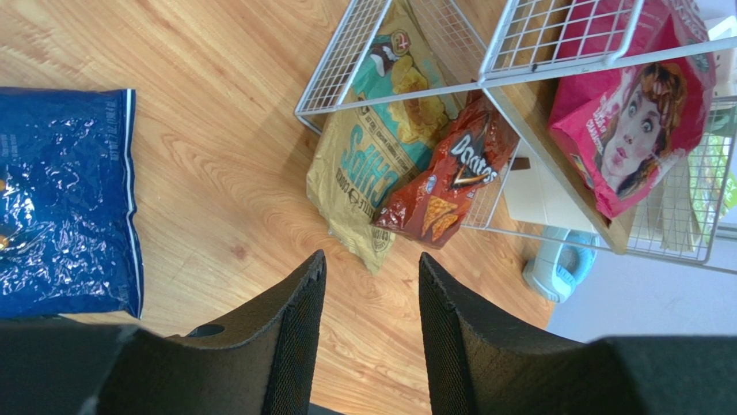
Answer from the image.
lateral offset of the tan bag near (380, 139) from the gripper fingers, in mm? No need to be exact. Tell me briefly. Looks like 6 mm to the right.
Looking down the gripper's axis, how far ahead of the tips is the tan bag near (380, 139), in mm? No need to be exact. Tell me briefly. 269 mm along the approach axis.
